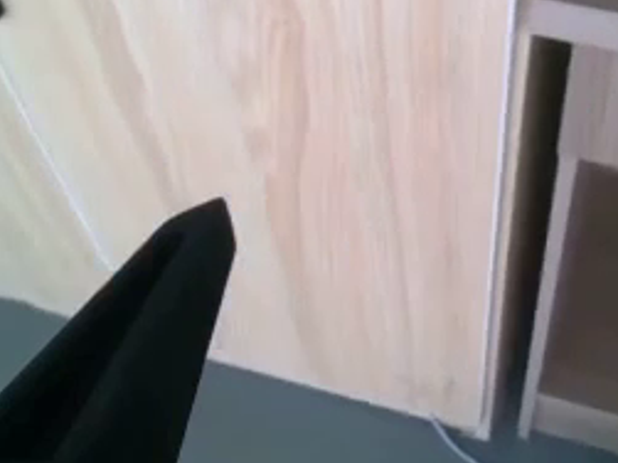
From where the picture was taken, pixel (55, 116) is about 731 mm away.
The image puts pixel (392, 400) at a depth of 922 mm.
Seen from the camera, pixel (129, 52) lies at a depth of 636 mm.
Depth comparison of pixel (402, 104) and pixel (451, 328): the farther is pixel (451, 328).
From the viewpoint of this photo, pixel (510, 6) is 480 mm away.
